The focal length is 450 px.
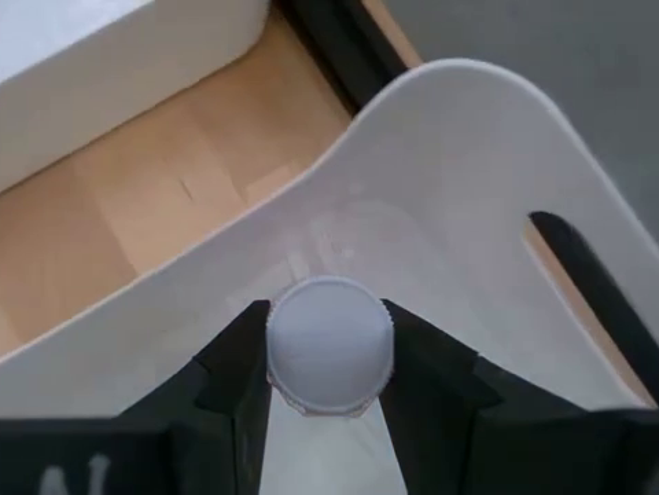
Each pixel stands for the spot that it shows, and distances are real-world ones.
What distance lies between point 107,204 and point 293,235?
0.070 meters

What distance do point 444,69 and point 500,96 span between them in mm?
14

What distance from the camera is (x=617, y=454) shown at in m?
0.040

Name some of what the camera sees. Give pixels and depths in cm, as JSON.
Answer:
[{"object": "bottle", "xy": [327, 345], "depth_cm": 8.4}]

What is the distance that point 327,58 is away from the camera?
0.164m

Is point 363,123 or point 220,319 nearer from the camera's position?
point 363,123

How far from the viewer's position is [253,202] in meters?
0.160

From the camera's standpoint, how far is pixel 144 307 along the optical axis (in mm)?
144

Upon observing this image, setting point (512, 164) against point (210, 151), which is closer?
point (512, 164)

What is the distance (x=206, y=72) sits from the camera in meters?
0.161

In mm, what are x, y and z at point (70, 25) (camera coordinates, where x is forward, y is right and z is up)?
(160, -99, 85)

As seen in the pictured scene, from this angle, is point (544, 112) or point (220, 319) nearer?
point (544, 112)

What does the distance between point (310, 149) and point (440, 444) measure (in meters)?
0.118

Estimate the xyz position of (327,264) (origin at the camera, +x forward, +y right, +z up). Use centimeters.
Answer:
(15.2, -0.1, -0.6)

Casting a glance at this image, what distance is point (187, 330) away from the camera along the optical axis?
0.492 feet

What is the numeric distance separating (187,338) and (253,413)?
0.285 feet

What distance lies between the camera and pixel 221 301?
5.97 inches

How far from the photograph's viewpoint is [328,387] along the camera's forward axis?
0.081m
